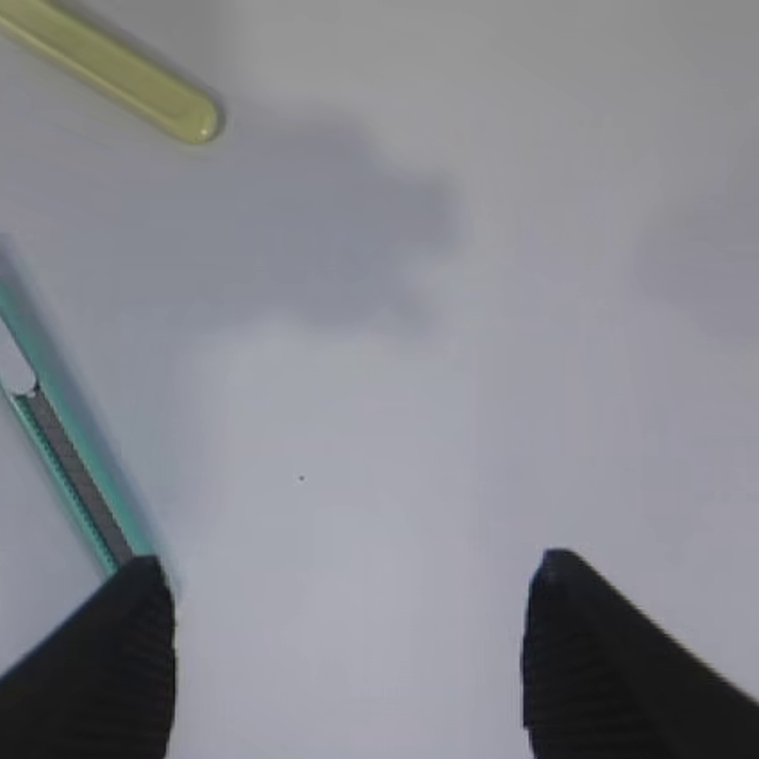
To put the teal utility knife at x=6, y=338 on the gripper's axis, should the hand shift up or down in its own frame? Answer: down
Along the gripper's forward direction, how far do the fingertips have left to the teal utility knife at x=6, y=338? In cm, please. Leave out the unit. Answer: 15.0
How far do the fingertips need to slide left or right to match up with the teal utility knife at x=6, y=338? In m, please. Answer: left 0.098
